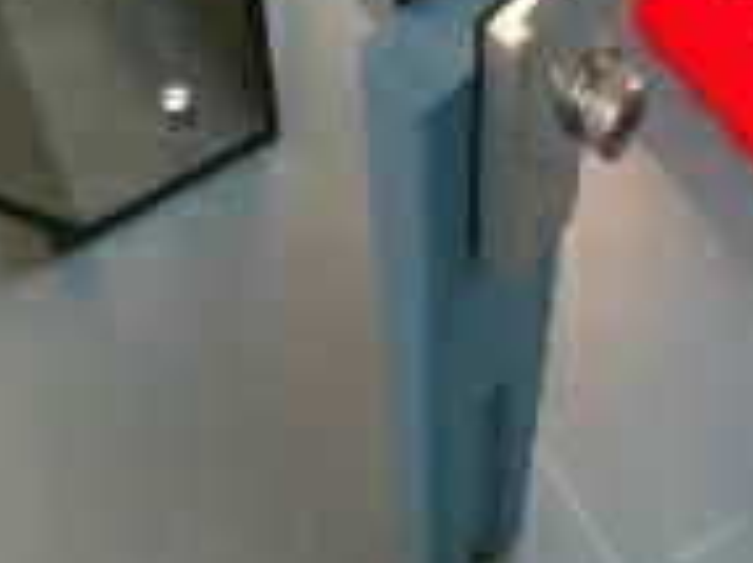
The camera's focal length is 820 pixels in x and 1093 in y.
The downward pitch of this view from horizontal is 52°.
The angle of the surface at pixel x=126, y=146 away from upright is 89°.
